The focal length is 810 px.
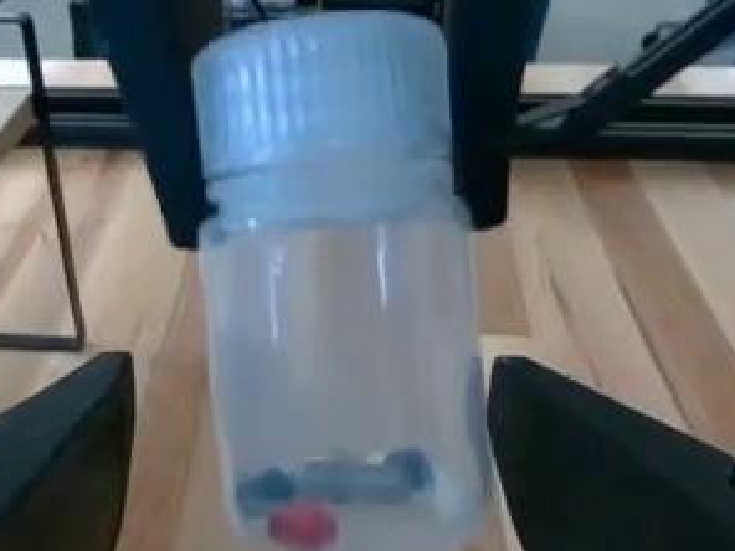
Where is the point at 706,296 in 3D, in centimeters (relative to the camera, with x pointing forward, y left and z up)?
(48.1, -18.7, -1.1)

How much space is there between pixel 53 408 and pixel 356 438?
0.116ft

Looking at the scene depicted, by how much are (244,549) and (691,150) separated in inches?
17.57

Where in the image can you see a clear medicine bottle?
(341, 338)

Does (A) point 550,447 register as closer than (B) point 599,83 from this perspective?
Yes

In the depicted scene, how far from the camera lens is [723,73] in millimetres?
741

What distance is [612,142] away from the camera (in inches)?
23.87

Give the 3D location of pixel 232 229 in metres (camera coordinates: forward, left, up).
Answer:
(0.098, 0.017, 0.006)

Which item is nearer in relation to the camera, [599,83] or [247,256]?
[247,256]

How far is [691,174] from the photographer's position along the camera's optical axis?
1.959ft

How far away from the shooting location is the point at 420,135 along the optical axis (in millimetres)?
97

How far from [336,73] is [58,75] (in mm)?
684

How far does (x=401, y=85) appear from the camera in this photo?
0.095m

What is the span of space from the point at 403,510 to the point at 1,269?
0.433 m

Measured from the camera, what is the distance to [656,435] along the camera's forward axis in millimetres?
86

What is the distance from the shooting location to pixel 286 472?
98 mm

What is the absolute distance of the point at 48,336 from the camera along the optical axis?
419 mm

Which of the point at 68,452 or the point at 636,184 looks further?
the point at 636,184
